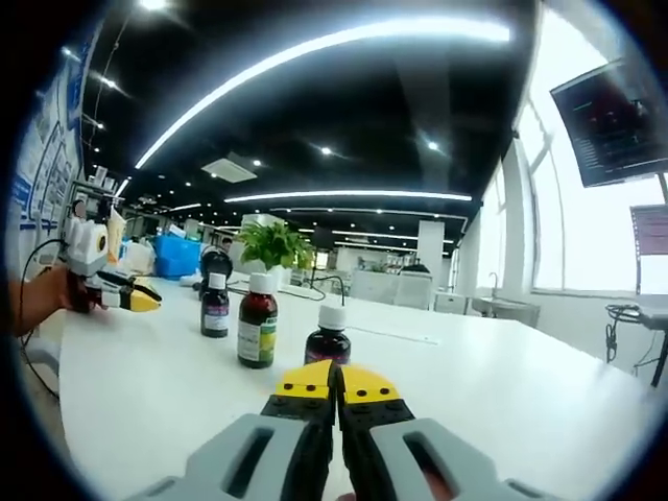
[request] Answer this for the image: the spot at 283,372 closer to the camera than the spot at 314,135?
[reply] yep
[request] Is the spot at 394,175 nearer the camera than the spot at 312,211, or is it the reverse? Use a full sentence.
[reply] The nearer to the camera, of the spot at 394,175 and the spot at 312,211, is the spot at 394,175.
[request] What is the distance between the camera and the spot at 254,159? Use a full sentence.
[reply] The spot at 254,159 sits 3.59 meters from the camera.
[request] Judging from the image, how far is the spot at 443,183 from the spot at 314,135? Use a full sentence.
[reply] Going straight from the spot at 443,183 to the spot at 314,135 covers 2.36 meters.
[request] In this picture, how far from the camera is the spot at 443,183? Use a full sentence.
[reply] The spot at 443,183 lies at roughly 3.54 meters from the camera.
[request] camera to the spot at 482,229 distance pls
Use a full sentence.
[reply] From where the picture was taken, the spot at 482,229 is about 3.61 meters away.
